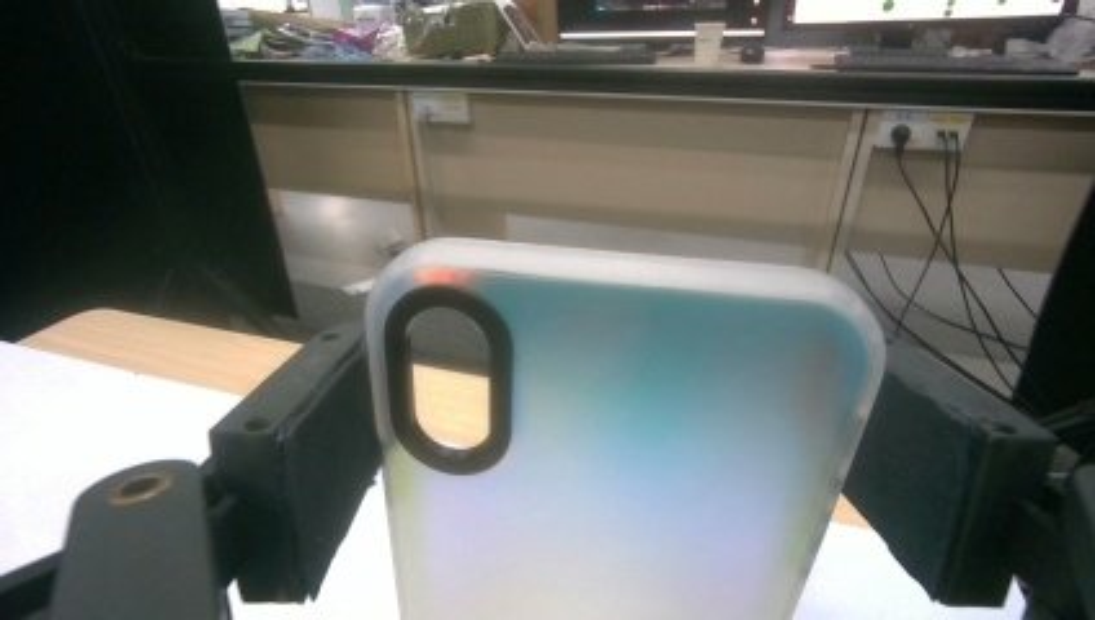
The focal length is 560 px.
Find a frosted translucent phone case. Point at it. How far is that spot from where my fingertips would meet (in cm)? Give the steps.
Where the fingertips would meet: at (591, 343), depth ≈ 11.2 cm
Frosted translucent phone case: at (649, 507), depth ≈ 8.5 cm
Ahead = object depth − fingertip depth = 8.5 − 11.2 = -2.7 cm
Right of the fingertips ≈ 0.7 cm
Down from the fingertips ≈ 2.3 cm
Straight-line distance = √(ahead² + right² + down²) = √((-2.7)² + 0.7² + 2.3²) = 3.6 cm
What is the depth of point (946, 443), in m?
0.074
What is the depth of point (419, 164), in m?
1.668
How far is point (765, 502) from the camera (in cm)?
8.3
